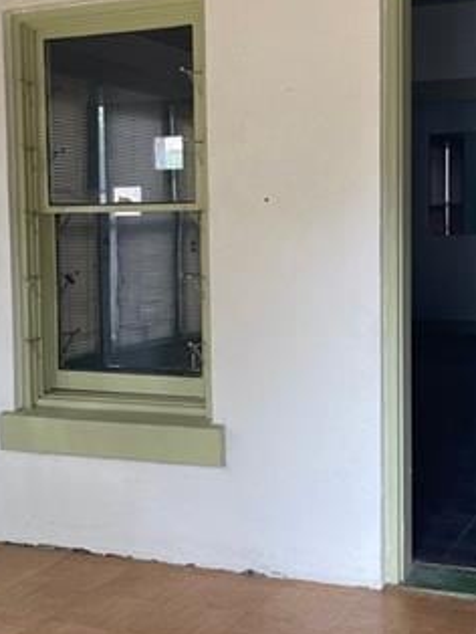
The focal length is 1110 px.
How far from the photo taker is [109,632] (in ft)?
12.1

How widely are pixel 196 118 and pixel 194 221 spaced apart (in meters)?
0.41

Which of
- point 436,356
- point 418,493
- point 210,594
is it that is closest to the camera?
point 210,594

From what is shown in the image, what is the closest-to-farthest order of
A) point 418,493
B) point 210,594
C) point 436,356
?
point 210,594, point 418,493, point 436,356

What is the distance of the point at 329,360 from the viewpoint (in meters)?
4.08

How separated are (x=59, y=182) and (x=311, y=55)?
1.24 meters

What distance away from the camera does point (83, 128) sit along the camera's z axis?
461cm

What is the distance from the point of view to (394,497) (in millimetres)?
4036

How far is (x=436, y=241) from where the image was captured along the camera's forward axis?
1104 centimetres

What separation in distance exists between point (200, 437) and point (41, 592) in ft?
2.71

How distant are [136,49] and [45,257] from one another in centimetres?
95

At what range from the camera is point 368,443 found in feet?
13.3

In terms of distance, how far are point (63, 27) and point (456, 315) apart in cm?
730

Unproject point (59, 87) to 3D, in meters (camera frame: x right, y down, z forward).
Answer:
(-0.75, -0.96, 4.60)

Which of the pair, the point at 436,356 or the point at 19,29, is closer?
the point at 19,29

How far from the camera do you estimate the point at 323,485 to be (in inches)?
162

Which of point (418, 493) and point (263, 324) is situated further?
point (418, 493)

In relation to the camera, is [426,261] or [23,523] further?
[426,261]

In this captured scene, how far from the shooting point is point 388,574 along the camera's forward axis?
4077 millimetres

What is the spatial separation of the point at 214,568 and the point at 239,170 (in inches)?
60.3

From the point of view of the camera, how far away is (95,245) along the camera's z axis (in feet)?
15.3

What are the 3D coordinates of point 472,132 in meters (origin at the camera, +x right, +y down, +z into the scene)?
(2.21, -1.75, 10.62)

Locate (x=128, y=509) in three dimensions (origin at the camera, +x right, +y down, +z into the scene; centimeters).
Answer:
(-44, 77, 444)
